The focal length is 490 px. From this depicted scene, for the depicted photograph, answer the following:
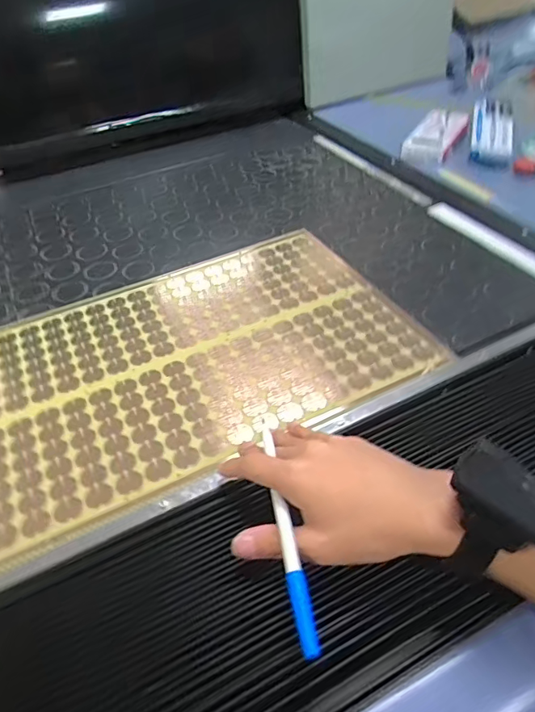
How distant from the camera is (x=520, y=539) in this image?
26.9 cm

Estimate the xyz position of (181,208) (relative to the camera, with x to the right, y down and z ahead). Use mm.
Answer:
(-132, -226, 752)

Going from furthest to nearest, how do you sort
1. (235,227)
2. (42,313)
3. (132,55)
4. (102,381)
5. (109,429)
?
(132,55) > (235,227) > (42,313) > (102,381) > (109,429)

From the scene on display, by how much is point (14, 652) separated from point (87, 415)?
0.666 feet

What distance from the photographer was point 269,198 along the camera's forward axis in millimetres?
756

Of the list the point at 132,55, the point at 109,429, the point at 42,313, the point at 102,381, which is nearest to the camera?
the point at 109,429

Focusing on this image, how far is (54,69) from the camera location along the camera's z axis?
1.784 meters

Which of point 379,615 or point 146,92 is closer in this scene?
point 379,615

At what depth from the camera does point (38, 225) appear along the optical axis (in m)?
0.742

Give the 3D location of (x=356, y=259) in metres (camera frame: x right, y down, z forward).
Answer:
(0.116, -0.126, 0.639)

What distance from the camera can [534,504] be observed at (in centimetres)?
26.1

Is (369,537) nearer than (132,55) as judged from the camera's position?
Yes

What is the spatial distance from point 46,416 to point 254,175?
53.2 centimetres

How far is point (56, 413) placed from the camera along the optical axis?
472 millimetres

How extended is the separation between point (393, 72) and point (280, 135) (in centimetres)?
48.1

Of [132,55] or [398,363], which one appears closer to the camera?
[398,363]

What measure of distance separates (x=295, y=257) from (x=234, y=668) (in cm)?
45.8

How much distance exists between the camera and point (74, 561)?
364 millimetres

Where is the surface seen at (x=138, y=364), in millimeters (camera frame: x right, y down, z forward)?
(-135, 9, 513)

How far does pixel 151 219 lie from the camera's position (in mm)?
731

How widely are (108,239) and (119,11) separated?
1472 mm

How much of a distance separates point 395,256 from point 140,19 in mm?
1652

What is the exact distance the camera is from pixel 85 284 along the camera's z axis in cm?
62.5
